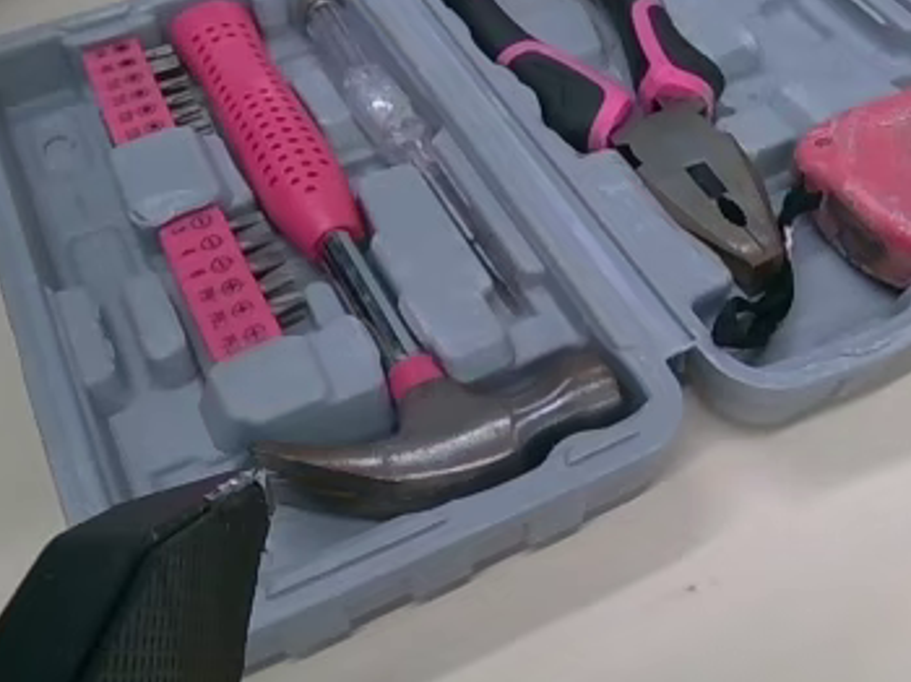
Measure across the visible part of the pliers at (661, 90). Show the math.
Real size ~ 4.2 cm
Edge pixels: (585, 153), (704, 56)
Apparent size = sqrt((704 - 585)**2 + (153 - 56)**2) = 154 px
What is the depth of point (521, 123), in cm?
26.7
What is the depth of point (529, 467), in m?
0.21
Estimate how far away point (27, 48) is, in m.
0.28
